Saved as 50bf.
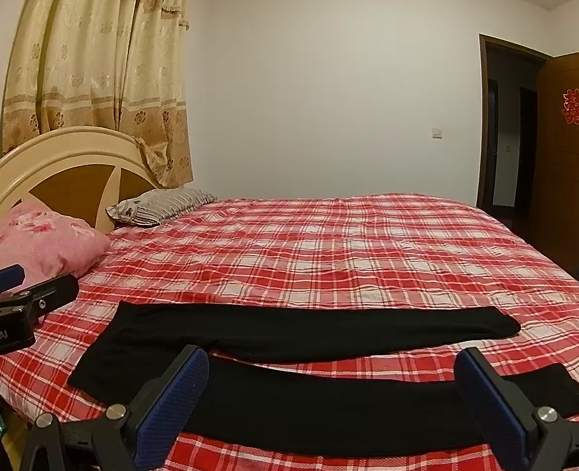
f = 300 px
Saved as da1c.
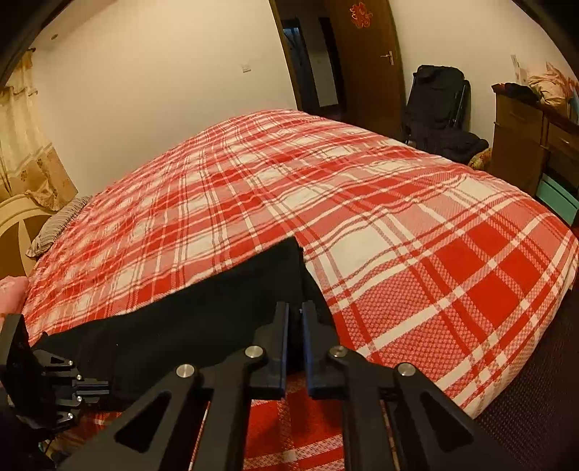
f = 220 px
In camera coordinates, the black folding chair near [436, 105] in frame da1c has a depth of 4.0 feet.
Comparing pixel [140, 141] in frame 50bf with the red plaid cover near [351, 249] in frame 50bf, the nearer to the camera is the red plaid cover near [351, 249] in frame 50bf.
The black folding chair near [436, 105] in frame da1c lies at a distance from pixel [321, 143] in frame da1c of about 5.2 feet.
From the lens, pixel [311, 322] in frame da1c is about 0.3 feet away.
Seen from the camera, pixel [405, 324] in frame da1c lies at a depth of 0.4 feet.
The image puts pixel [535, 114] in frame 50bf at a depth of 9.6 feet.
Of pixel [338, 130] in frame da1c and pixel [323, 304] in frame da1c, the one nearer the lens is pixel [323, 304] in frame da1c.
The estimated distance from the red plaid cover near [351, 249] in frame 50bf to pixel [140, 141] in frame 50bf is 4.6 feet.
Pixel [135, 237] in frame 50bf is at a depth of 3.8 feet.
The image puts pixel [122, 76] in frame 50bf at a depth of 4.4 feet.
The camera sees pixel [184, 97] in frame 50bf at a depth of 6.3 feet.
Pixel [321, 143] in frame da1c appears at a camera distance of 1.7 feet.
